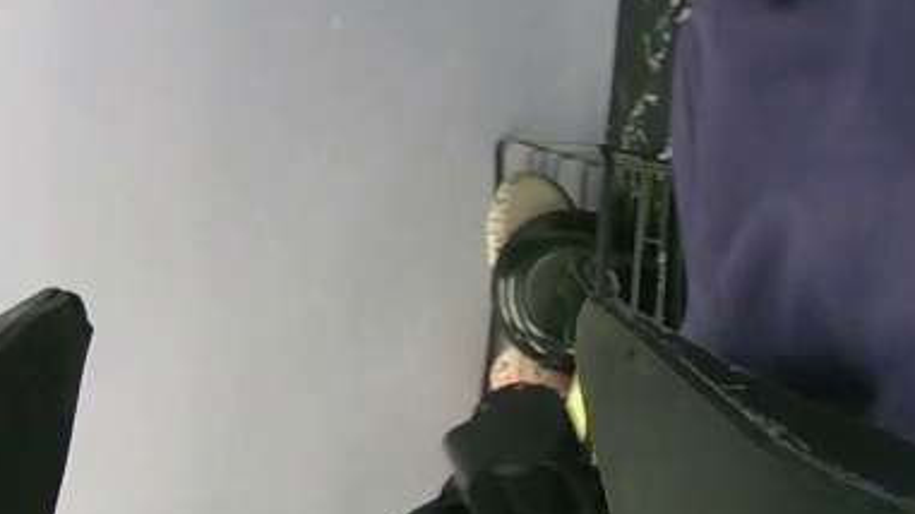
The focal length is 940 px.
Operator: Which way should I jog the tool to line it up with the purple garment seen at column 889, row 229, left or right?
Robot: I'm going with right.
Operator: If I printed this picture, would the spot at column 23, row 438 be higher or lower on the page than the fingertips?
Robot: The spot at column 23, row 438 is lower in the picture.
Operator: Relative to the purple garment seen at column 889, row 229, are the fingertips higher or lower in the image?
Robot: In the image, the fingertips appear lower than the purple garment seen at column 889, row 229.
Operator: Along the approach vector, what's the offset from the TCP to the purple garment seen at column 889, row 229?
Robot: Looks like 8.2 inches.
